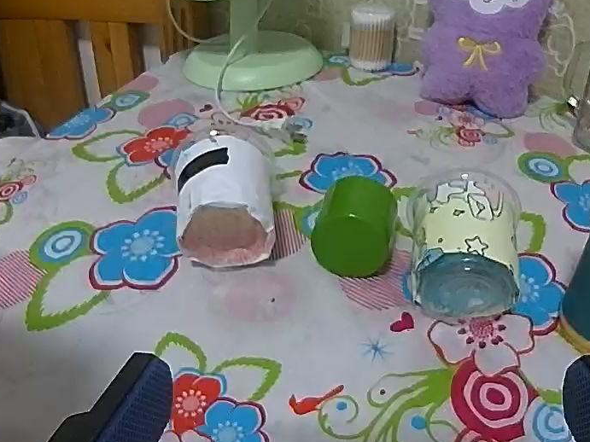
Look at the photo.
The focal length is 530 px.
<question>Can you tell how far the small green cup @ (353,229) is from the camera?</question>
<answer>~0.320m</answer>
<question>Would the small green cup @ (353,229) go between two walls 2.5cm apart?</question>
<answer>no</answer>
